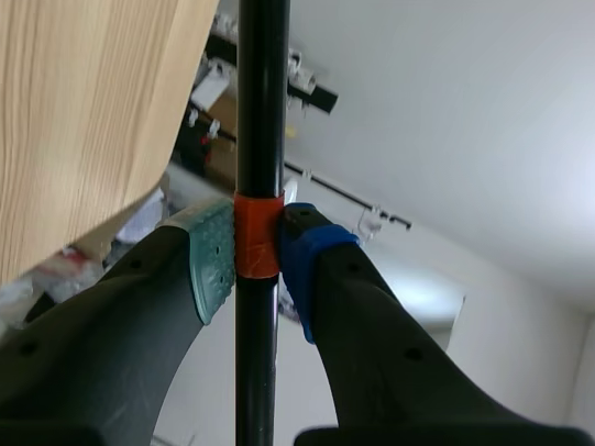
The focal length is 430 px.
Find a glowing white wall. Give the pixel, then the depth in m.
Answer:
(489, 87), 1.443 m

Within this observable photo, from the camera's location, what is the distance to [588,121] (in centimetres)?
136.7

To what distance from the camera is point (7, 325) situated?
183.1 cm

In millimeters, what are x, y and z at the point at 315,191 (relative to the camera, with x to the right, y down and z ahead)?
(103, -185, 2523)

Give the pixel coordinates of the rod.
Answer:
[261,75]

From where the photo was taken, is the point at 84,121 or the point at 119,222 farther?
the point at 119,222

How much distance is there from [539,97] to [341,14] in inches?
28.42

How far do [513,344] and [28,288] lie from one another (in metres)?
2.375

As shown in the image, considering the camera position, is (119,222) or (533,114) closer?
(533,114)

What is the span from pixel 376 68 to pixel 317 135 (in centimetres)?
63.4

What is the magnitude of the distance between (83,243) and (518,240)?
1973mm

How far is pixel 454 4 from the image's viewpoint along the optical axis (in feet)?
4.107

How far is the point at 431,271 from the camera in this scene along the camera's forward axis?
7.954 ft

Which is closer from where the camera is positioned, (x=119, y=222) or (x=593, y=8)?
(x=593, y=8)

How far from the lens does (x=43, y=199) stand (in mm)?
295

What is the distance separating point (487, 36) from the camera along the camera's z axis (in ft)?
4.233

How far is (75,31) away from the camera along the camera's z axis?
0.241 meters

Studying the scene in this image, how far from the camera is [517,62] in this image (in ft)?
4.309

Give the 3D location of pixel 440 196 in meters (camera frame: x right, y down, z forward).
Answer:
(0.707, -0.134, 2.122)
